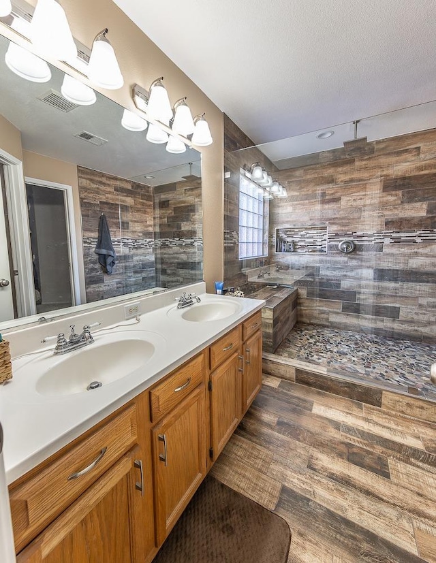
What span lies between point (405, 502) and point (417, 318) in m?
2.21

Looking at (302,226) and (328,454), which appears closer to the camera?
(328,454)

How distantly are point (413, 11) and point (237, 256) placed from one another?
6.84 feet

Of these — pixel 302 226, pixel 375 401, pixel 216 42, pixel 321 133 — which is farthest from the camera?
pixel 302 226

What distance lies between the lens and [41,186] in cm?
102

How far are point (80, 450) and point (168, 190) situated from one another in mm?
1550

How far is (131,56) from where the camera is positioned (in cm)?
140

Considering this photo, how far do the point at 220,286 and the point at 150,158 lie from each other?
1.17 metres

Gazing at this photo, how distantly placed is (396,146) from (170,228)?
2.75 meters

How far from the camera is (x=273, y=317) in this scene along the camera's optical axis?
239 centimetres

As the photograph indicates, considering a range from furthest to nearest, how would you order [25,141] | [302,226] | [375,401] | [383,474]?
[302,226], [375,401], [383,474], [25,141]

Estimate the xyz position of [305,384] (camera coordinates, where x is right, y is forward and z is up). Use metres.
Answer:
(0.79, 2.16, -0.93)

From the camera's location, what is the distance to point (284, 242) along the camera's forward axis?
3.40 meters

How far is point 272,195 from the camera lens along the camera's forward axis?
10.8ft

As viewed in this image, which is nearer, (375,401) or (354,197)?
(375,401)

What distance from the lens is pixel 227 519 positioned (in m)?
1.13

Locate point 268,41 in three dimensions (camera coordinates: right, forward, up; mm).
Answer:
(330, 1571, 1581)

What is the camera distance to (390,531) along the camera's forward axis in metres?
1.07

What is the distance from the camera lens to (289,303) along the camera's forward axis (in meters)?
3.01

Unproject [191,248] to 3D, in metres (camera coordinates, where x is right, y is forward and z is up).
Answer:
(-0.22, 1.97, 0.28)

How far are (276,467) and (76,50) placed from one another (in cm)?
236

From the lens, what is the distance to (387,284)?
2928mm

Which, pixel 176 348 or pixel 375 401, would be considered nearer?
pixel 176 348
